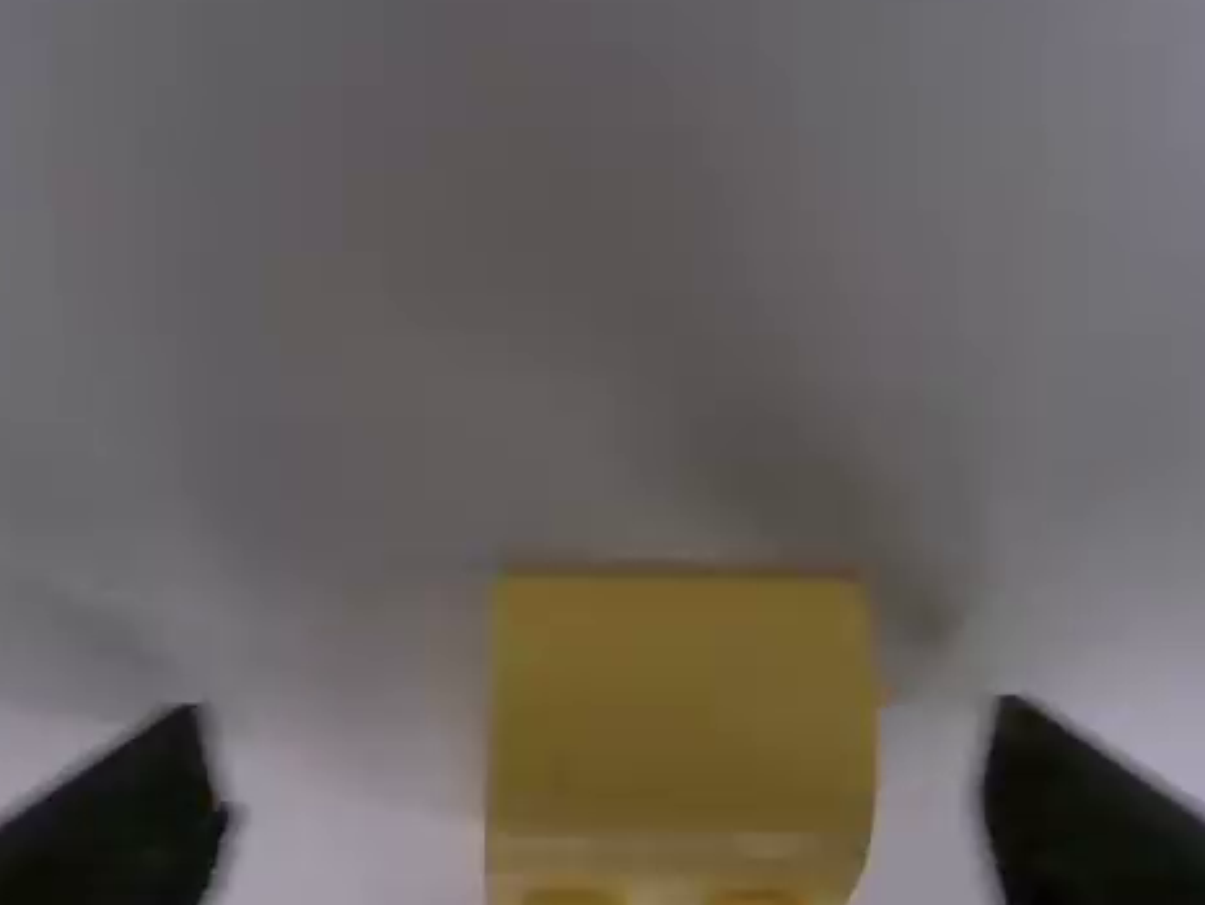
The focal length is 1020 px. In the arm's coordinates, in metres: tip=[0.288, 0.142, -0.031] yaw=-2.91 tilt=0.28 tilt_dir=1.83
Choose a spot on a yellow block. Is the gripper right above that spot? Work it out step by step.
Yellow block: at (682, 727)
Where the gripper would land: (601, 760)
Error right in the image ≈ 0.006 m
Error up in the image ≈ 0.014 m
Image right, in the arm's axes = (cos(yaw), sin(yaw)) = (cos(-2.91), sin(-2.91)) = (-0.973, -0.230)
Image up, in the arm's axes = (-sin(yaw), cos(yaw)) = (0.230, -0.973)
Move = error right · image right + error up · image up = 0.006 · (-0.973, -0.230) + 0.014 · (0.230, -0.973) = (-0.003, -0.015) m
Target = tip + move = (0.288, 0.142) + (-0.003, -0.015) = (0.285, 0.127) m
Distance to move = √((-0.003)² + (-0.015)²) = 0.015 m
Lined up (within 0.02 m)? 0.015 < 0.02, so yes
